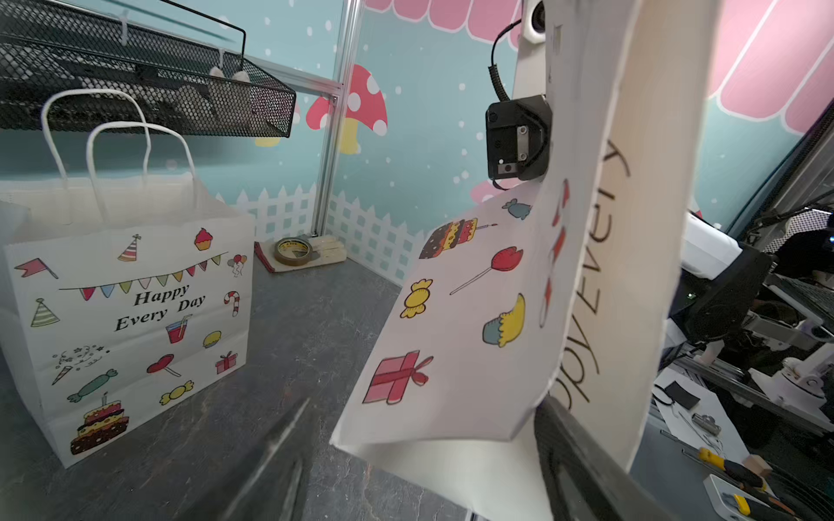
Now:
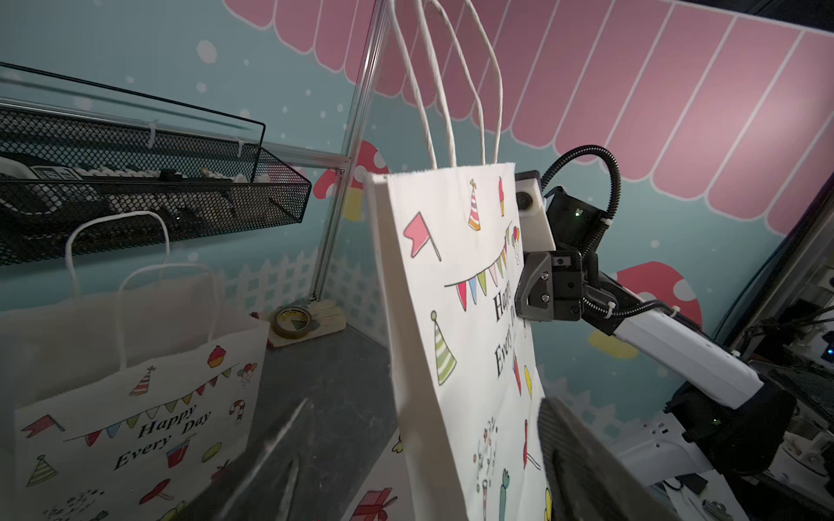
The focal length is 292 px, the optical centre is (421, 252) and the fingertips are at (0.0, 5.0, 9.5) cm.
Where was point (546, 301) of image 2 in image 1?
[523, 161]
